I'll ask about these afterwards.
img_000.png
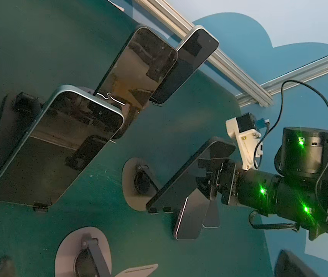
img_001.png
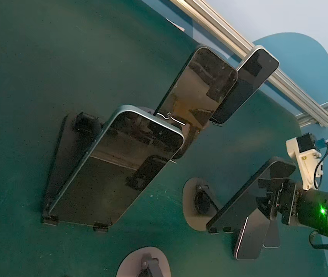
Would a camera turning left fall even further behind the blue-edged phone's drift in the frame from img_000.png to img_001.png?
yes

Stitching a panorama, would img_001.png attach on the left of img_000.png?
yes

